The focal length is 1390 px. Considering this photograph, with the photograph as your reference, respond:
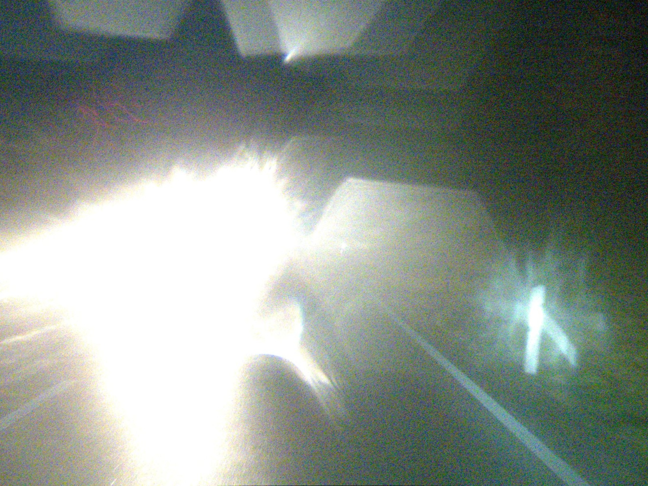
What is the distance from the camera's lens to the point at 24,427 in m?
10.2

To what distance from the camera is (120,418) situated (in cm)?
1076

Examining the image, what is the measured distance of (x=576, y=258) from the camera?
26.8m

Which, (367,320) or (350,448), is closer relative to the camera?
(350,448)

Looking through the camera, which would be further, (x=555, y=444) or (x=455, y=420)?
(x=455, y=420)

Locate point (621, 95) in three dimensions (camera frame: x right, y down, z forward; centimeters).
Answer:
(608, -298, 2829)

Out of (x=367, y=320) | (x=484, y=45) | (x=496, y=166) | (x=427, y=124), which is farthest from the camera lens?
(x=427, y=124)

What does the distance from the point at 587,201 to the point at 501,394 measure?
26.0 meters

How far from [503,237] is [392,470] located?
103 feet

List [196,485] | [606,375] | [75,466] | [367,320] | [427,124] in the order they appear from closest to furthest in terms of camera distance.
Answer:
[196,485] → [75,466] → [606,375] → [367,320] → [427,124]

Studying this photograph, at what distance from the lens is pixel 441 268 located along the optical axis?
42.4 metres

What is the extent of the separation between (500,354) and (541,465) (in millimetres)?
6925

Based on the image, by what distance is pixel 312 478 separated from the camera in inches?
322

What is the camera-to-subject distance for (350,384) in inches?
511

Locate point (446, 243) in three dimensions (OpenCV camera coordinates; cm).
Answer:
(443, 2, 5007)

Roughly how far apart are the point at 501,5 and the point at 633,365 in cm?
1655

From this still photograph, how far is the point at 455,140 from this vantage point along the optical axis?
50019 millimetres

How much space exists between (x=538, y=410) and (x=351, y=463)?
9.71 ft

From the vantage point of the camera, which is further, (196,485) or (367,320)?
(367,320)

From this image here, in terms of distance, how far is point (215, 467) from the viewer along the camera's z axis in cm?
864

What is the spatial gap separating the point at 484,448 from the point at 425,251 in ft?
140

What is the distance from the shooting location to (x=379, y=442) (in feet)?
31.9

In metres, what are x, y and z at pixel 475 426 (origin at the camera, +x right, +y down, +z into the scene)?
(1.12, 1.35, 10.29)
